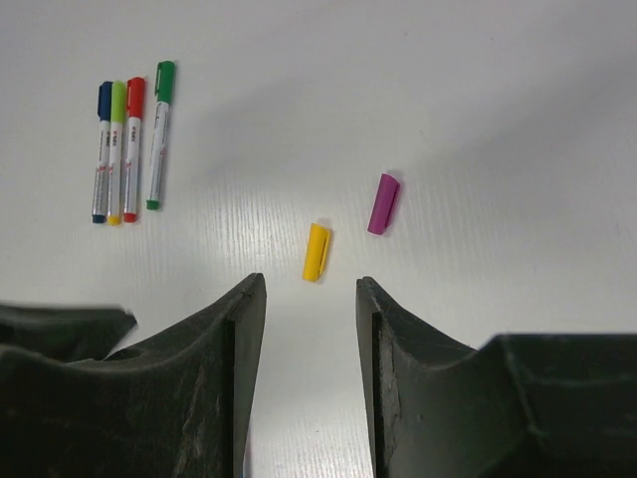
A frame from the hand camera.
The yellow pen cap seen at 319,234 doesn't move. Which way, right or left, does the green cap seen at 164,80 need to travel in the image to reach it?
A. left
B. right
B
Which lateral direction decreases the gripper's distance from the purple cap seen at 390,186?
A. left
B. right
B
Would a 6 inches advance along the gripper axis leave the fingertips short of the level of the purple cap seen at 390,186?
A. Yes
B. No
B
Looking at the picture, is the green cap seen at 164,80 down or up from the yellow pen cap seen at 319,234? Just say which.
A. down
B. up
B
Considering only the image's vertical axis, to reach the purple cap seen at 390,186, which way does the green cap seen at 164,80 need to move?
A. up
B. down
B
